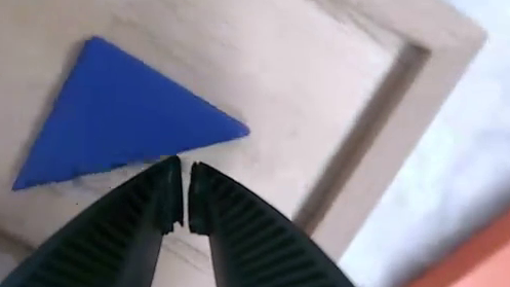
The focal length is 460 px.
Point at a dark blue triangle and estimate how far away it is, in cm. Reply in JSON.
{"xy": [122, 121], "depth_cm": 12.4}
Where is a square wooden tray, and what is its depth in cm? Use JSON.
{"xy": [347, 44], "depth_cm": 11.7}
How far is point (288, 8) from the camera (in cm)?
11.5
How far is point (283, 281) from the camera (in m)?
0.085
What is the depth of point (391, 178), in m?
0.124
